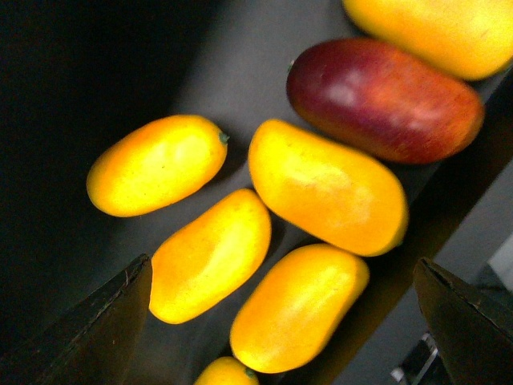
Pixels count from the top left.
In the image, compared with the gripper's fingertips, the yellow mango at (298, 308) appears lower.
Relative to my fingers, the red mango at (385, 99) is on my right.
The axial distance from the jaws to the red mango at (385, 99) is 10.2 cm.
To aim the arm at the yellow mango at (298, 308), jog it 2.0 cm to the right and 10.6 cm down.
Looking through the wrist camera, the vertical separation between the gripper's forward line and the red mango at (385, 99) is 2.8 cm up.
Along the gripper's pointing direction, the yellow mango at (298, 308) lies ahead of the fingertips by 7.5 cm.
